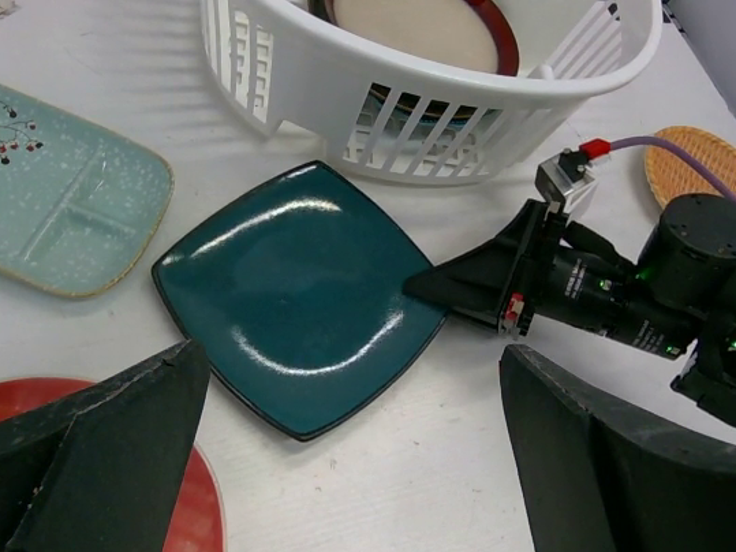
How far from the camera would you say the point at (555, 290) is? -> 39 cm.
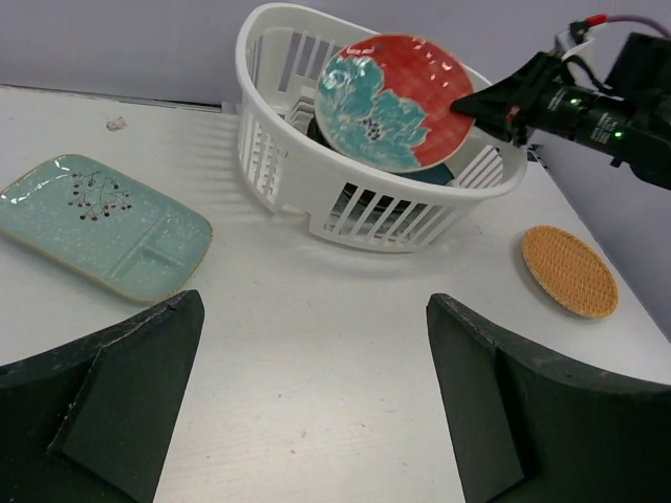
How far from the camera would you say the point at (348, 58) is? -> 55 cm.
